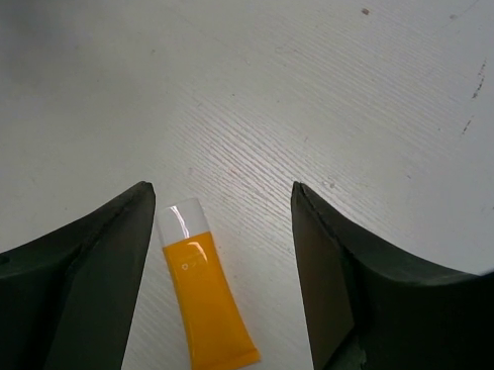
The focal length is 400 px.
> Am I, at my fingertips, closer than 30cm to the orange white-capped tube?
yes
